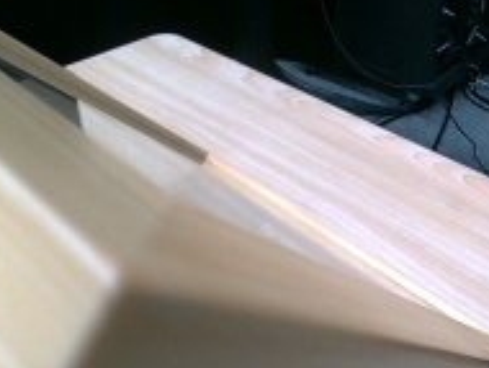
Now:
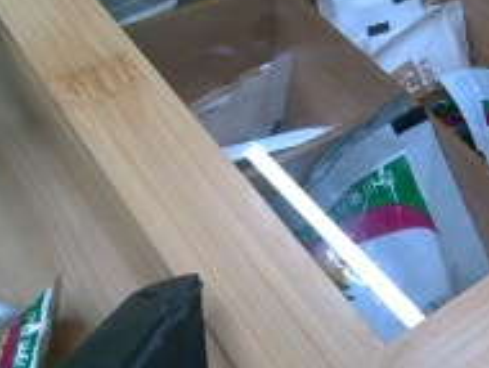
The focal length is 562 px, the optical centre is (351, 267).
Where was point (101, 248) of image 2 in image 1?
out of view
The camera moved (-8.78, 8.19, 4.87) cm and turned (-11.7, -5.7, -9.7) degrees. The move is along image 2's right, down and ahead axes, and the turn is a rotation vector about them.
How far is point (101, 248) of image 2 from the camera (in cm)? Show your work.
Same point in image 1: out of view, so can't triangulate
Depth ≈ 21.1 cm
